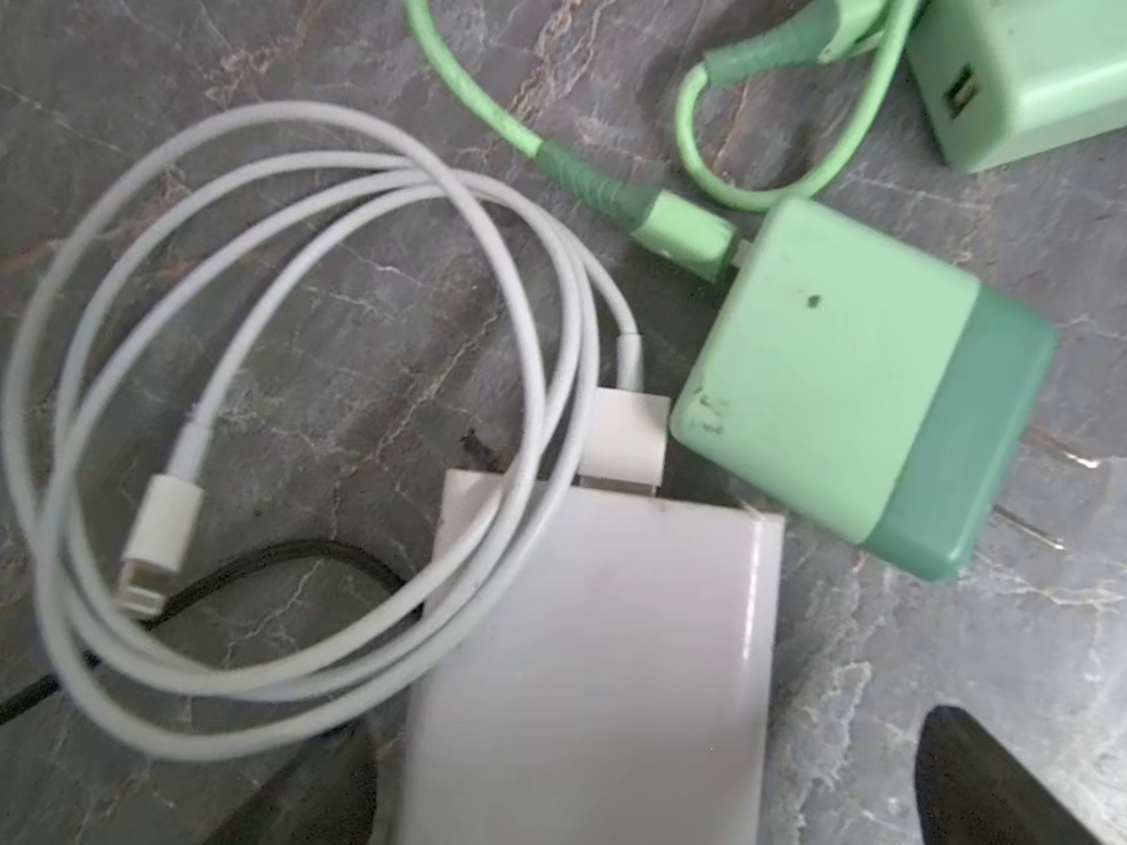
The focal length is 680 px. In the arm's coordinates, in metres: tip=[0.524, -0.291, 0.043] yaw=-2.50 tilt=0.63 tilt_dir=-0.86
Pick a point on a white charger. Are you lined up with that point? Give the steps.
White charger: at (580, 802)
Where the gripper would land if lowered straight down: (643, 761)
Gap right in the image ≈ -0.007 m
Gap up in the image ≈ -0.003 m
Image right, in the arm's axes = (cos(yaw), sin(yaw)) = (cos(-2.50), sin(-2.50)) = (-0.801, -0.598)
Image up, in the arm's axes = (-sin(yaw), cos(yaw)) = (0.598, -0.801)
Move = gap right × image right + gap up × image up = -0.007 × (-0.801, -0.598) + (-0.003) × (0.598, -0.801) = (0.004, 0.007) m
New position = tip + move = (0.524, -0.291) + (0.004, 0.007) = (0.528, -0.284) m
Distance to move = √(0.004² + 0.007²) = 0.008 m
Lined up (within 0.02 m)? 0.008 < 0.02, so yes
